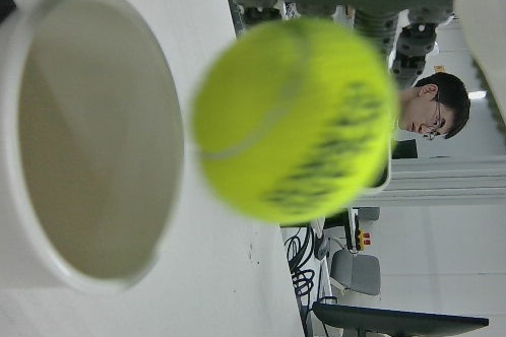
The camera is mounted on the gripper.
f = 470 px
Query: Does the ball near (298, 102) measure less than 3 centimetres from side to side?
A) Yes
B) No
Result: B
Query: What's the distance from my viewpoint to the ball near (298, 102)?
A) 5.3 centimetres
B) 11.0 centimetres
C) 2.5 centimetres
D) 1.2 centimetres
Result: B
